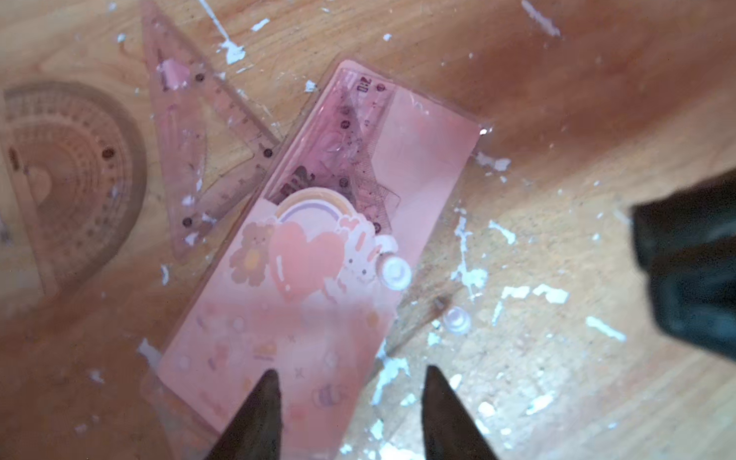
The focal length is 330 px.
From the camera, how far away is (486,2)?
186 mm

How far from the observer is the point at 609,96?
0.619 feet

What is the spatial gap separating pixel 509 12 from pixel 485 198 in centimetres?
10.7

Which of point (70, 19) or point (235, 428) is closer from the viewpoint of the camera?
point (235, 428)

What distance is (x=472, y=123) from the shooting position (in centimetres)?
17.5

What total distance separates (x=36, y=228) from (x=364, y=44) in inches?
6.91

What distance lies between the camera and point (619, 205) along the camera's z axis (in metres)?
0.18

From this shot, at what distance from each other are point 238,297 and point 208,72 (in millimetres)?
106

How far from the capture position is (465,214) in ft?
0.55

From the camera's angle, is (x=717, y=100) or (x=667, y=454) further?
(x=717, y=100)

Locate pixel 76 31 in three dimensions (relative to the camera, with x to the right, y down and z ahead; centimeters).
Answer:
(-14.8, -9.4, 15.1)

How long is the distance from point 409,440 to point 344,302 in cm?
5.9

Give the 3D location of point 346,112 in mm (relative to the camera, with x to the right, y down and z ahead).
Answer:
(-11, -57, 166)

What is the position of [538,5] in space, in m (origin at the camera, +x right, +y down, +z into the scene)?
(0.099, -0.124, 0.191)

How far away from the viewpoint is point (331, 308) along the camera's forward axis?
0.503 feet

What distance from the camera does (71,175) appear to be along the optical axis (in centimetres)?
14.3

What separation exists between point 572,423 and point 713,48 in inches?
8.59

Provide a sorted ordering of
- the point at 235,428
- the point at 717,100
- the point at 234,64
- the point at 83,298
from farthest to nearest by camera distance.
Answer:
the point at 717,100
the point at 234,64
the point at 83,298
the point at 235,428

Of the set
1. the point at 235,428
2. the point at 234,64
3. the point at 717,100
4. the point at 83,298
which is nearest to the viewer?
the point at 235,428

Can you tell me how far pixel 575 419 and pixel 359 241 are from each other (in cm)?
12.0

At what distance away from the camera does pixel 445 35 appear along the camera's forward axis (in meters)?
0.18

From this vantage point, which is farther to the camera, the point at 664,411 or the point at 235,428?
the point at 664,411

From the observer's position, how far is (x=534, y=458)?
15.8 cm
